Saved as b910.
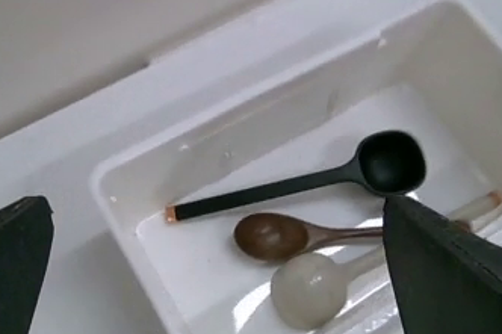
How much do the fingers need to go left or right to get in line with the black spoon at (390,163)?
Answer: Right 0.112 m
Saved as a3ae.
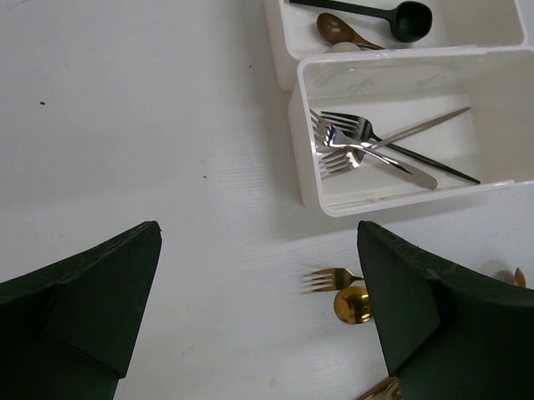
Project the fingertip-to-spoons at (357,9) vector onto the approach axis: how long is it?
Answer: 0.351 m
